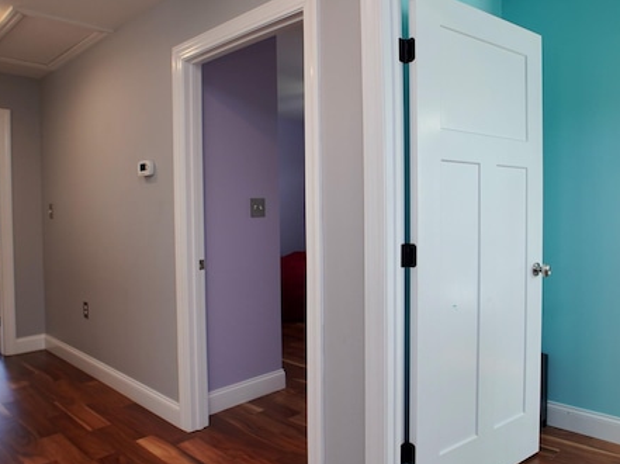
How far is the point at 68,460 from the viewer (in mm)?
2423

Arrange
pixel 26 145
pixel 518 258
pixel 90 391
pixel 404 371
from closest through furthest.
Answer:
1. pixel 404 371
2. pixel 518 258
3. pixel 90 391
4. pixel 26 145

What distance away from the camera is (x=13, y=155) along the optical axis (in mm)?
4250

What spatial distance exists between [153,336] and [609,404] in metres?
2.62

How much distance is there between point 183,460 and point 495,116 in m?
2.23

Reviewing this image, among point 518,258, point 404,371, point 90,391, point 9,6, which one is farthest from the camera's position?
point 90,391

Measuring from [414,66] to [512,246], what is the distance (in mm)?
963

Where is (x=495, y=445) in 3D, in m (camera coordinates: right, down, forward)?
(0.83, 0.96, 2.17)

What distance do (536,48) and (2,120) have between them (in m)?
4.26

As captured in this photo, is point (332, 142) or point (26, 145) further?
point (26, 145)

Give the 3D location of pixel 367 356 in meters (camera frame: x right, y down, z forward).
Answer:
(0.22, 0.47, 1.82)

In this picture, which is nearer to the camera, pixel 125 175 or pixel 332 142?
pixel 332 142

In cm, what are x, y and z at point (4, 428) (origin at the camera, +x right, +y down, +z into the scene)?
(-179, 115, 281)

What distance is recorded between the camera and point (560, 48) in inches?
106

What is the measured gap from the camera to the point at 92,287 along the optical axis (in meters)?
3.70

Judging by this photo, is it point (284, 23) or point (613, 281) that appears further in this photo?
point (613, 281)

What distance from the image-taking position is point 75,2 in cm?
279

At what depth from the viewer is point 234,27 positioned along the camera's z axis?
2307 millimetres

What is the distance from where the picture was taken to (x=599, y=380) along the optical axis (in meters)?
2.60

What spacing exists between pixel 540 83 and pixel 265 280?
203cm

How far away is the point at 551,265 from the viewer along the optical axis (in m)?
2.78

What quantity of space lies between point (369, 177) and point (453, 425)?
3.52 ft

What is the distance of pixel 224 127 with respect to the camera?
2.99m
